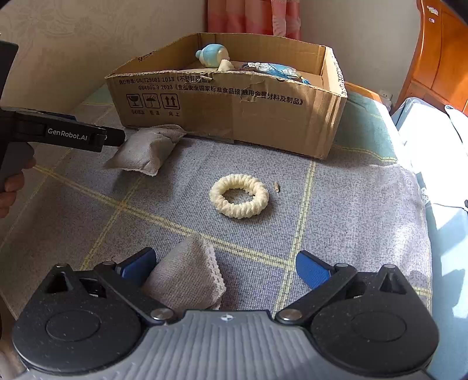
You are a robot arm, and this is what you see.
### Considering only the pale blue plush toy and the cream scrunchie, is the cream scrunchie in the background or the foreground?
The foreground.

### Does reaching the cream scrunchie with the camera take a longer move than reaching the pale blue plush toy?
No.

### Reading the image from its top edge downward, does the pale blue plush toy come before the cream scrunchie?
Yes.

